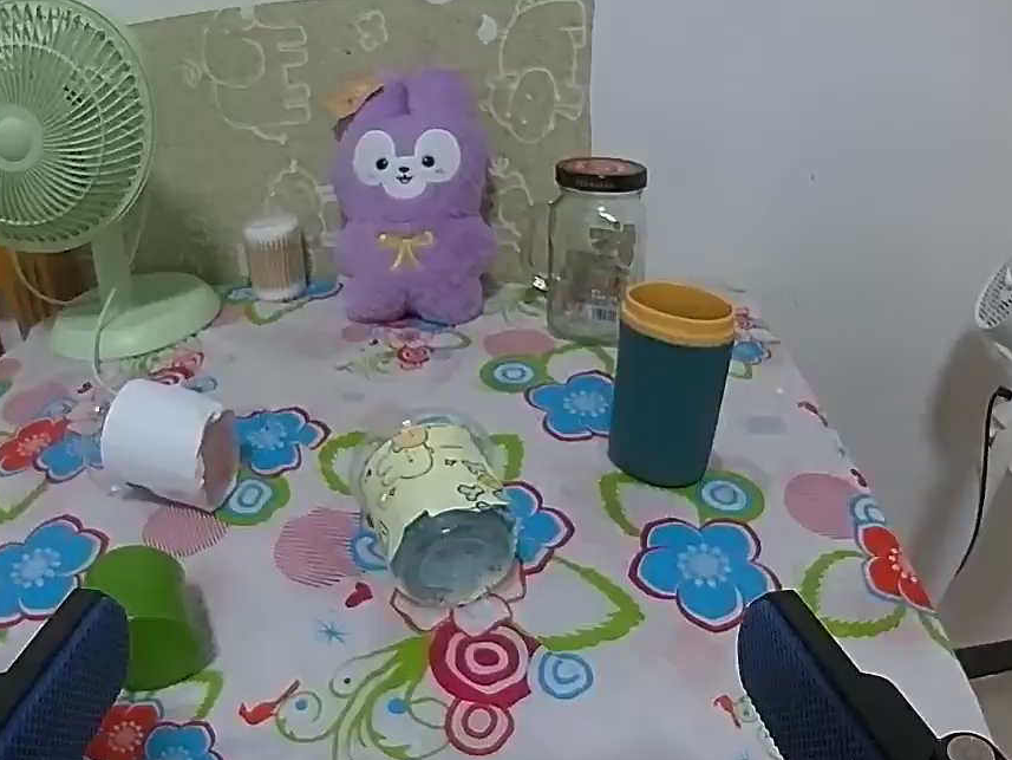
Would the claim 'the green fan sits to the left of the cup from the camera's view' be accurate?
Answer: yes
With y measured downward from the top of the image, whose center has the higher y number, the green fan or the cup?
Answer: the cup
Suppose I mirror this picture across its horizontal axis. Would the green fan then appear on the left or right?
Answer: left
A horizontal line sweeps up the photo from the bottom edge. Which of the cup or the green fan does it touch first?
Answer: the cup
